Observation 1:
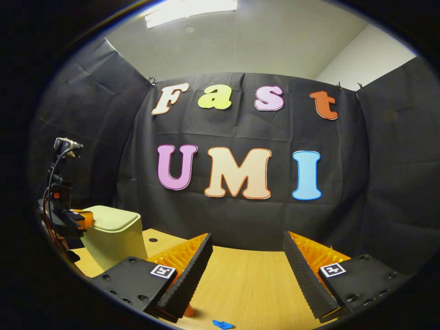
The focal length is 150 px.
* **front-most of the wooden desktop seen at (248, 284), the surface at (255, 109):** the wooden desktop seen at (248, 284)
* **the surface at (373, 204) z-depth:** 0.48 m
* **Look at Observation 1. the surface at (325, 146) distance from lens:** 0.67 m
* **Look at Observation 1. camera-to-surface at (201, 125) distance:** 0.89 m
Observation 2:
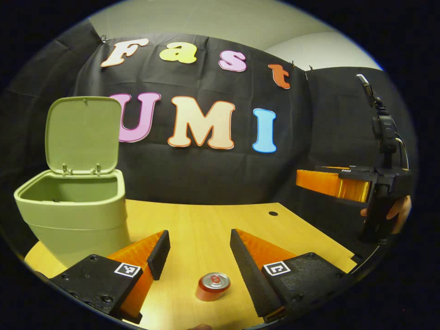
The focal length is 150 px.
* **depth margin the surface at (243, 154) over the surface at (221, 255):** 0.42 m
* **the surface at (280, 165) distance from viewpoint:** 0.81 m
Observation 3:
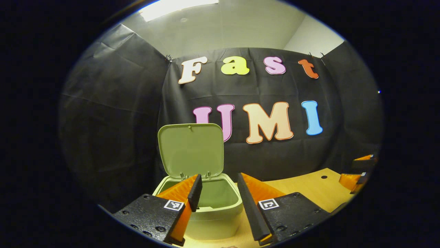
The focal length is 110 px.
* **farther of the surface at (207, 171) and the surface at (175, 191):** the surface at (207, 171)
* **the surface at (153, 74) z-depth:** 0.69 m
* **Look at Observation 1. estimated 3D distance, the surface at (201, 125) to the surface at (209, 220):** 0.61 m
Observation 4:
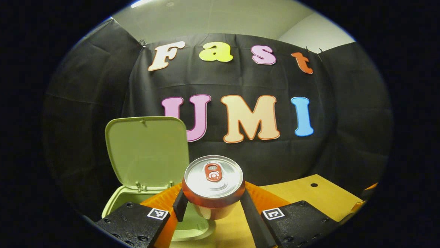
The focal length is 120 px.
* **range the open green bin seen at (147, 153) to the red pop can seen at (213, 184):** 0.19 m
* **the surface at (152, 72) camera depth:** 0.68 m
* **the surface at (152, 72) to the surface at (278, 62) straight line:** 0.91 m
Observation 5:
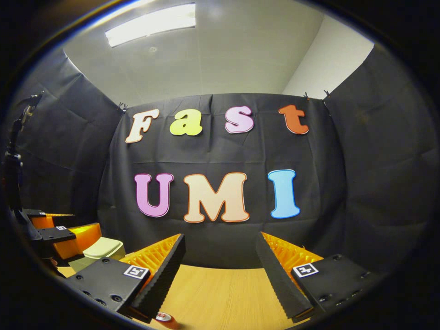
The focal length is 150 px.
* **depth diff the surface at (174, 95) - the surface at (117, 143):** 1.44 m
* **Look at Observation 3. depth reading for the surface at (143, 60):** 0.53 m
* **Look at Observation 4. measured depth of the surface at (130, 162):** 0.20 m
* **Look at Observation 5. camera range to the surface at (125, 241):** 0.72 m
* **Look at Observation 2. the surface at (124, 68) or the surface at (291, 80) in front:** the surface at (124, 68)
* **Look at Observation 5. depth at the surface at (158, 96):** 2.44 m
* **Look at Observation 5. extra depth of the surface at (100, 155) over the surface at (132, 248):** 0.22 m
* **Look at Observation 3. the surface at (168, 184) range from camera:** 0.27 m
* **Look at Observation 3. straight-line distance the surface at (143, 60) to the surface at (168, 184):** 0.92 m
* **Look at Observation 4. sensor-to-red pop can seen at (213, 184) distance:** 0.10 m
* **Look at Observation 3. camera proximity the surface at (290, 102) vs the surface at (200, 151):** the surface at (200, 151)
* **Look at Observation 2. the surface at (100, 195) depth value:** 0.27 m
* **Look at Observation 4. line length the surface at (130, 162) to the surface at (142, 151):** 0.05 m
